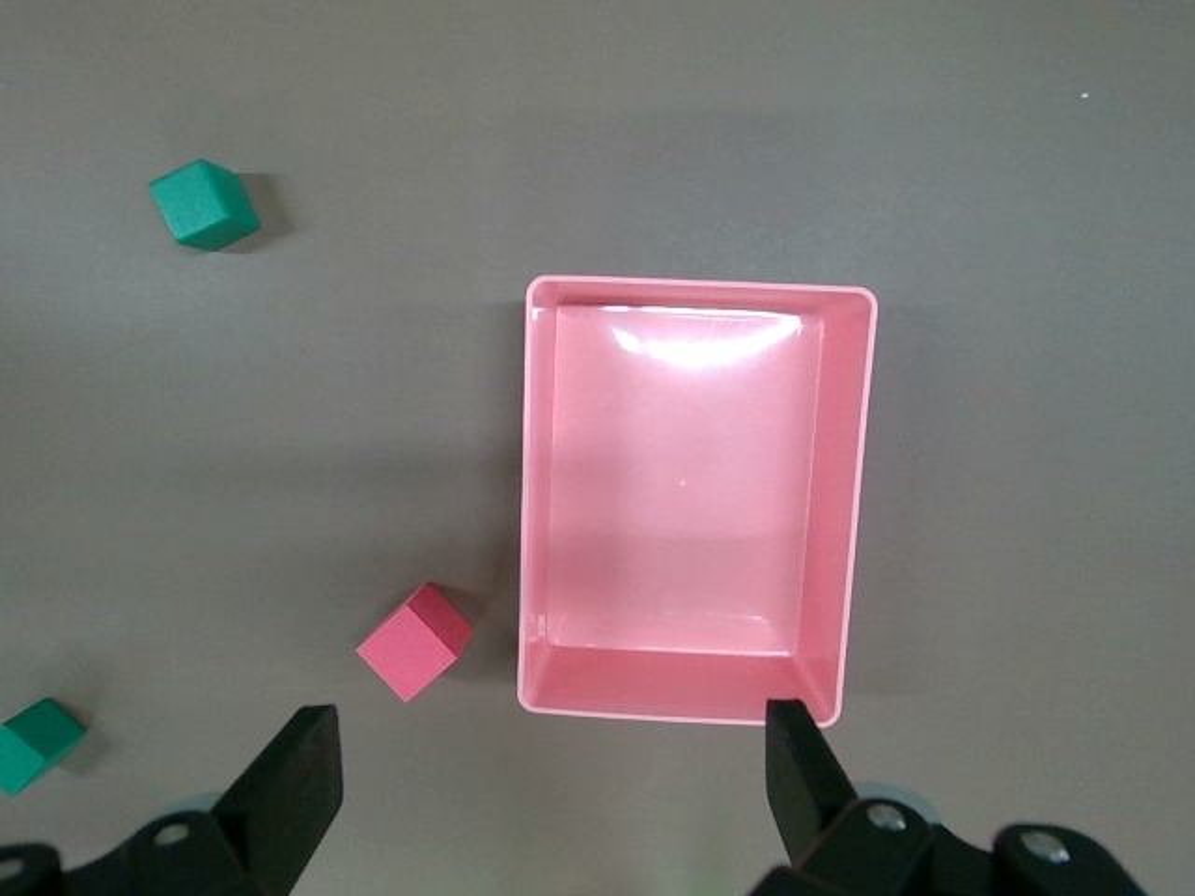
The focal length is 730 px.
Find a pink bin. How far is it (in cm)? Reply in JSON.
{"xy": [695, 415], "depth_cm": 60.2}
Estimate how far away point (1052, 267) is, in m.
0.574
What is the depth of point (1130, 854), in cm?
64.4
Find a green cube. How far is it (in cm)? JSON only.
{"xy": [200, 196], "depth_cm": 54.4}
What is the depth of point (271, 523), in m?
0.635
